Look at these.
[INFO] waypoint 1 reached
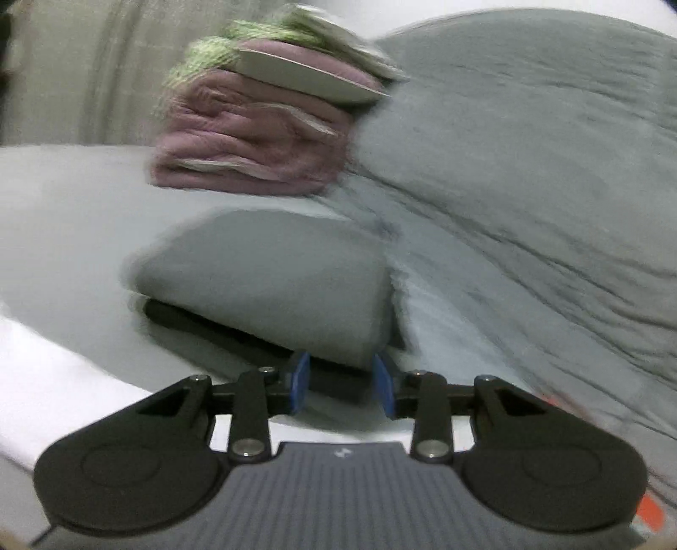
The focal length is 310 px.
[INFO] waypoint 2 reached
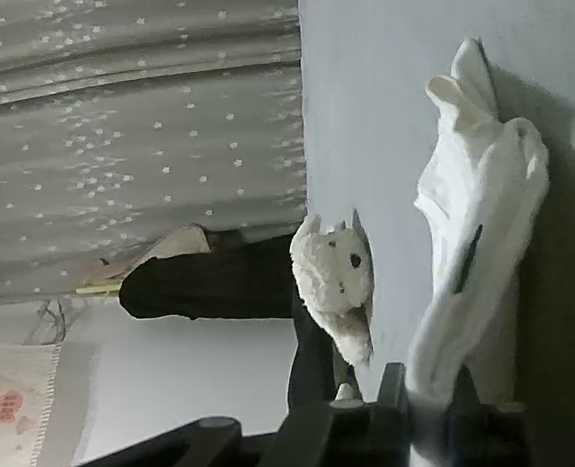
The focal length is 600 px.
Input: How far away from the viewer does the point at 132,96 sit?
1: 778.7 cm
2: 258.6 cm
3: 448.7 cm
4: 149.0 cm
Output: 2: 258.6 cm
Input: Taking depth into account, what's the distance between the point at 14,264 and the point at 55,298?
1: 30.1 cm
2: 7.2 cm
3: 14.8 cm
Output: 1: 30.1 cm
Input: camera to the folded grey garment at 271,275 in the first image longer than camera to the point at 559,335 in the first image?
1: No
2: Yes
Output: 1: No
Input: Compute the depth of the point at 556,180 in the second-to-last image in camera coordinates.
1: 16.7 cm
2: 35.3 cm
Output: 2: 35.3 cm
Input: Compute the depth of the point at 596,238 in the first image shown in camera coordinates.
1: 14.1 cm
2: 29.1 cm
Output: 2: 29.1 cm
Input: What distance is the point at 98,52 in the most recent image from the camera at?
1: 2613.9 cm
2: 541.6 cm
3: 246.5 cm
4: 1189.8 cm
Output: 3: 246.5 cm
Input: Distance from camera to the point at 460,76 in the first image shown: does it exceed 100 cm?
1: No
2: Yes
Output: 1: No
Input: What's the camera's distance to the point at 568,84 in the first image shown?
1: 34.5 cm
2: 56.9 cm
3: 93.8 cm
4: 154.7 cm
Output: 1: 34.5 cm
